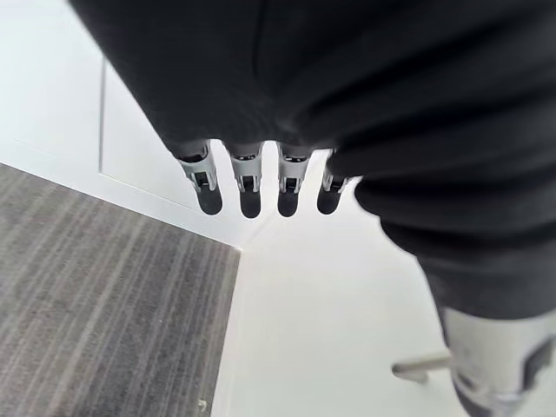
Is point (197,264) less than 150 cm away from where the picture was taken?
Yes.
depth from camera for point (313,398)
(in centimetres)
The depth is 27.6 cm.
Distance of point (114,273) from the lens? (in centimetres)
Point (114,273) sits about 57.9 cm away.
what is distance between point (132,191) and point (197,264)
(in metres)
0.236 m or so.
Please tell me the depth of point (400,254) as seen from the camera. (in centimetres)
23.6 cm.
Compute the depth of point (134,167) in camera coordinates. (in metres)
It's about 0.538 m away.
